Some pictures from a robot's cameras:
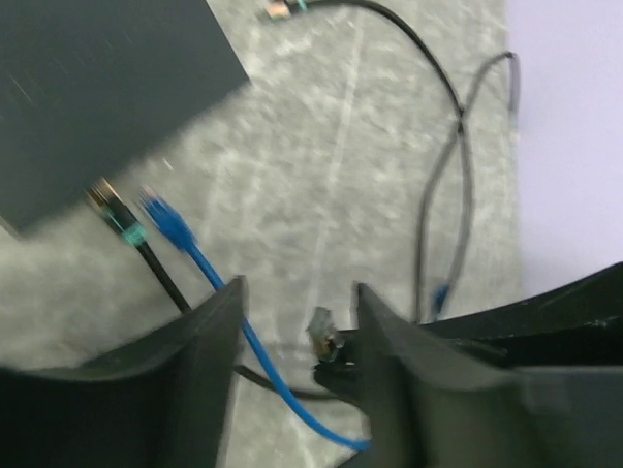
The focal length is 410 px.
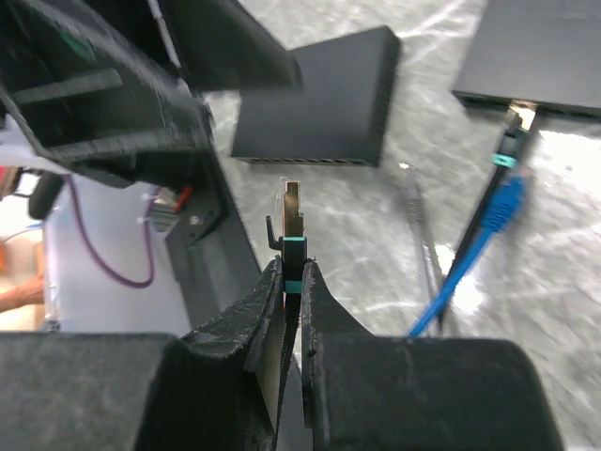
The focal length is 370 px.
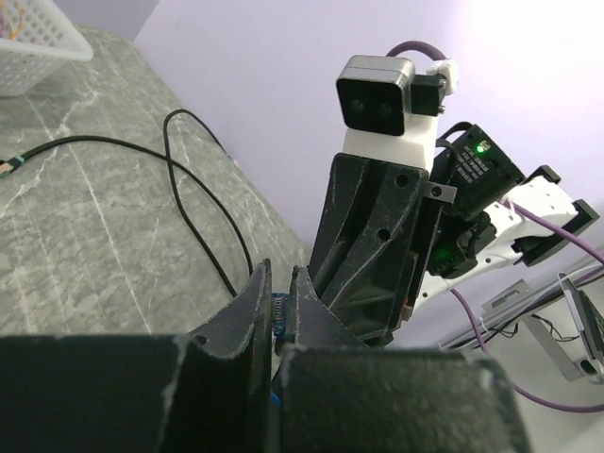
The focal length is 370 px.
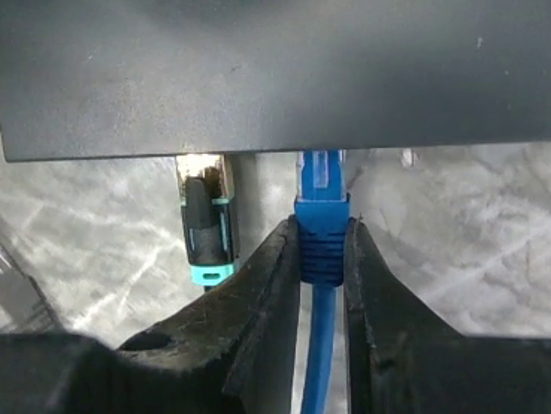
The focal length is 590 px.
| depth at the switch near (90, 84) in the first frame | 7.8 inches |
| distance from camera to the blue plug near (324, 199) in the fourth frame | 5.6 inches |
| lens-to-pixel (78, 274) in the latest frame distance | 6.8 inches |
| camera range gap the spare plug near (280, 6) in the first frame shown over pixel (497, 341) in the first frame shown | 6.6 inches |
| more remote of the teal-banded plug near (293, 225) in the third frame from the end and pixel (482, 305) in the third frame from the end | Pixel (482, 305) in the third frame from the end |
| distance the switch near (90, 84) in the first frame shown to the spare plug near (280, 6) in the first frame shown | 6.9 inches |
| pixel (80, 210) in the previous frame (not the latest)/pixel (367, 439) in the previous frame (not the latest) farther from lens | Pixel (80, 210) in the previous frame (not the latest) |
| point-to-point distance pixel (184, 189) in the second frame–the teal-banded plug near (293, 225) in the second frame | 13.1 inches |
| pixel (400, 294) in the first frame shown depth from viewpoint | 16.4 inches |
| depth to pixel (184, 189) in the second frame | 17.2 inches |
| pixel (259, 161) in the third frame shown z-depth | 33.3 inches |
